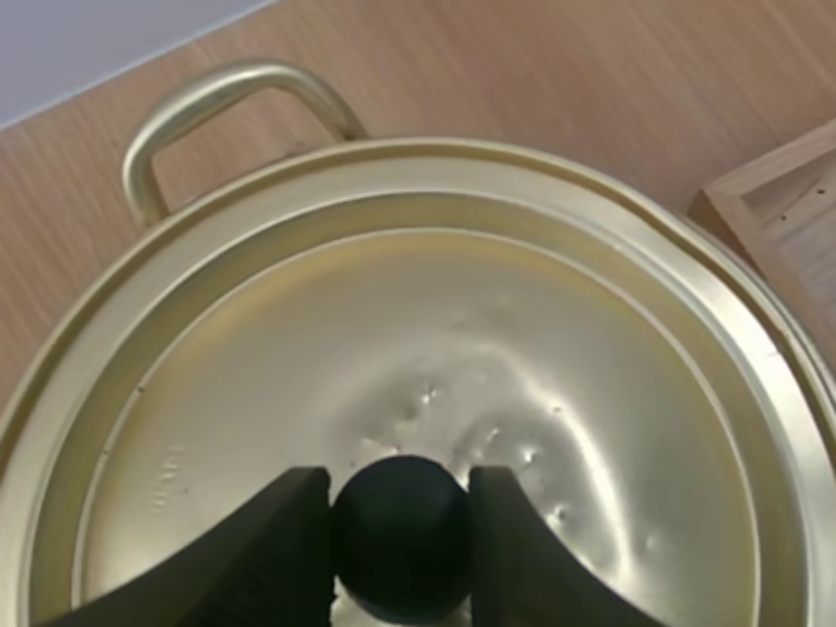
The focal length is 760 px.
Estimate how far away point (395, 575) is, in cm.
12.0
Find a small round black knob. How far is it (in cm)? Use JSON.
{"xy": [405, 542], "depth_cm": 12.0}
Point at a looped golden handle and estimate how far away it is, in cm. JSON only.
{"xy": [223, 84], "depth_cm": 15.7}
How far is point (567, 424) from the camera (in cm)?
14.9
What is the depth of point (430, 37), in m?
0.268
